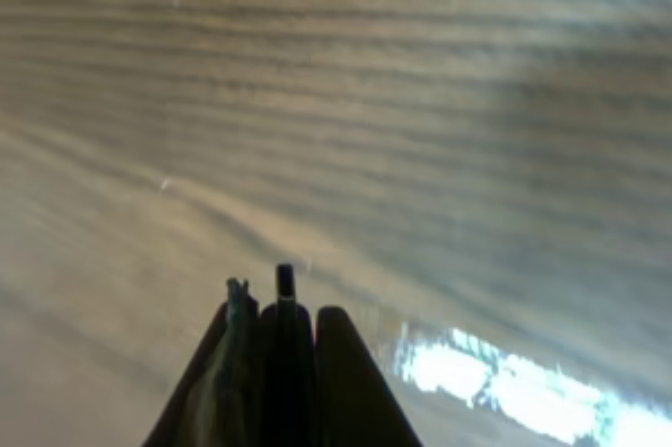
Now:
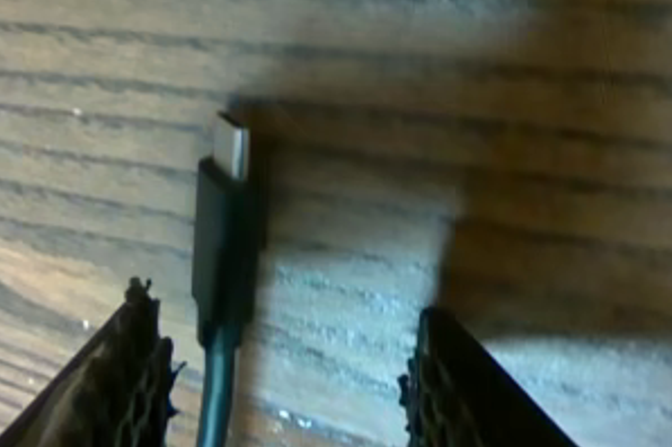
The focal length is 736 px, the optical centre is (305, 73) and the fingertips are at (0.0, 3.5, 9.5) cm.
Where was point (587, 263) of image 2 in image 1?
[598, 235]
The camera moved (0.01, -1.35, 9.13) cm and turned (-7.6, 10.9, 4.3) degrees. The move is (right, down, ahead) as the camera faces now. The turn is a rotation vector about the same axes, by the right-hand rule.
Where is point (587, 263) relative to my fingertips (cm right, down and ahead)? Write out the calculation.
Same point in image 1: (598, 235)
Lens distortion: small
Without the rotation = (598, 235) rotated by (7.6, -10.9, -4.3) degrees = (449, 113)
Shift in y = 113 - 263 = -150 px
Pixels from centre = 113 - 73 = 40 px
Depth = (focal length * move down - pixels from centre * move ahead) / shift = (736 * (-1.35) - 40 * 9.13) / (-150) = (-993.6 - 365.2) / (-150) = -1358.8 / (-150) = 9.1 cm
Right of the camera = (x - centre x) * depth / focal length = (587 - 305) * 9.1 / 736 = 3.5 cm
Down from the camera = (y - centre y) * depth / focal length = (263 - 73) * 9.1 / 736 = 2.3 cm
From the fingertips = (right, down, depth) - fingertips = (3.5, 2.3, 9.1) - (0.0, 3.5, 9.5) = (3.5, -1.2, -0.4) cm
Would the fingertips close on that exact spot? maybe
